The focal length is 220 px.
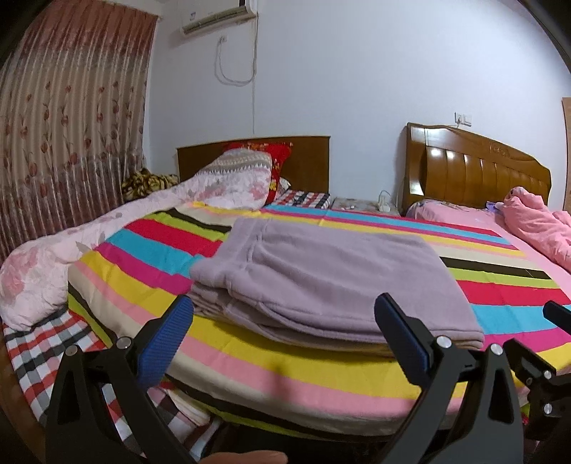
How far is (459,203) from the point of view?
1.257 meters

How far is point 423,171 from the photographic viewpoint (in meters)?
1.341

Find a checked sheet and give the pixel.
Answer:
(32, 350)

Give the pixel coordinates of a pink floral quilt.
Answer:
(71,250)

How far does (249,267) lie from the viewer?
251 millimetres

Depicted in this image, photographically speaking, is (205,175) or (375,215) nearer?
(375,215)

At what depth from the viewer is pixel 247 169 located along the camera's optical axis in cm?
139.8

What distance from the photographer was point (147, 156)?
2.071m

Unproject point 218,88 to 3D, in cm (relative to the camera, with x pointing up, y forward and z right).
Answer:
(136.5, 165.6, -61.5)

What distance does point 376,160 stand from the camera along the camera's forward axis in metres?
1.541

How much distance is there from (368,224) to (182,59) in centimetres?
248.1

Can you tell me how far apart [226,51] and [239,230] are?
2.116m

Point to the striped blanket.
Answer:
(143, 250)

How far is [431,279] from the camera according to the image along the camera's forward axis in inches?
8.55

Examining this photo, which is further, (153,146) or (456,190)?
(153,146)

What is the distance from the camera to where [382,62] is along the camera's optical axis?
121.7 centimetres

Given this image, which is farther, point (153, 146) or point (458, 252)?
point (153, 146)

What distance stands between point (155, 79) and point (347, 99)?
84.59 inches

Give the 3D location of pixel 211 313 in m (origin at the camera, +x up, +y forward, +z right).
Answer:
(-0.088, 0.228, -0.082)

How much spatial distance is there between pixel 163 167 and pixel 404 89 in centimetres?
247.0
